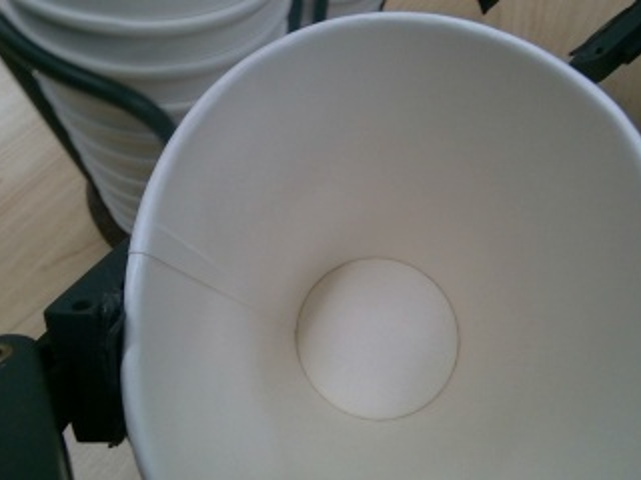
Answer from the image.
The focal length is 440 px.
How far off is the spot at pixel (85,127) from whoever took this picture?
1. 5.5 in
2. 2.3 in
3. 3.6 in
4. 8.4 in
1

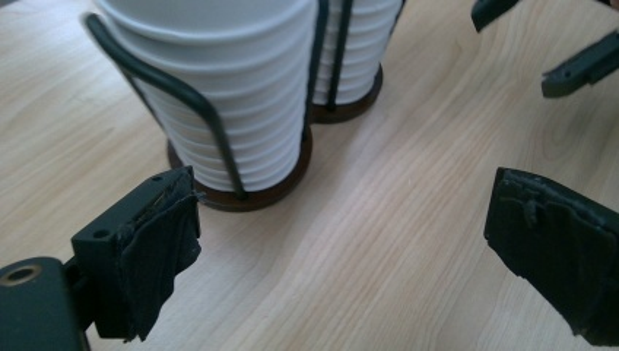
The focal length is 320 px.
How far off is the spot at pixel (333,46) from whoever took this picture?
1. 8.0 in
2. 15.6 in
1

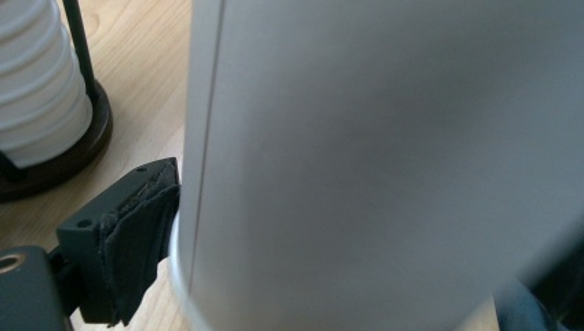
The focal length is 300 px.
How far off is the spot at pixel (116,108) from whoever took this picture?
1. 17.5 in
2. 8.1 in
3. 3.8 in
2

